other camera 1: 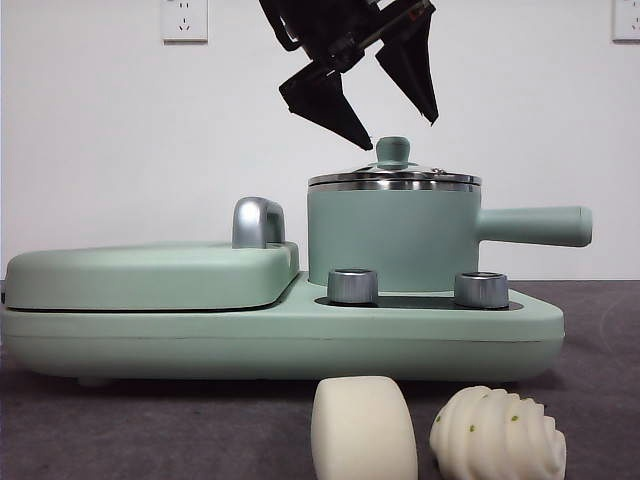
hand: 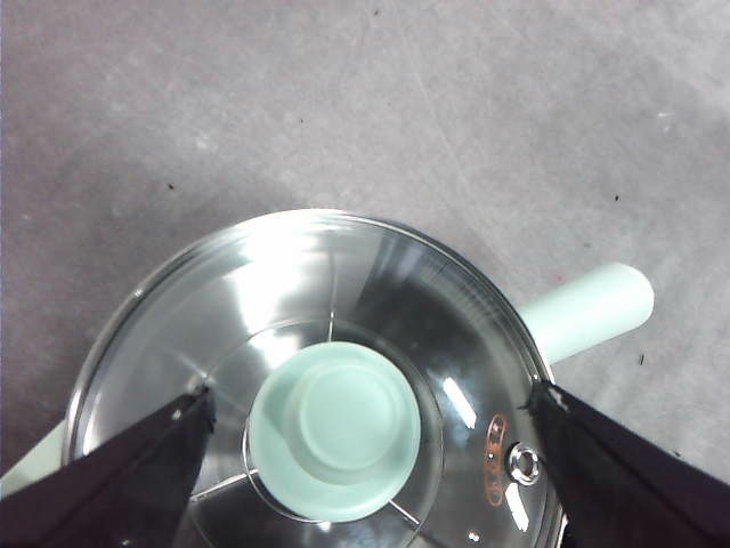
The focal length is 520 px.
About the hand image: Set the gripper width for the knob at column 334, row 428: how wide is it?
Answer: Around 1.9 inches, I'd say.
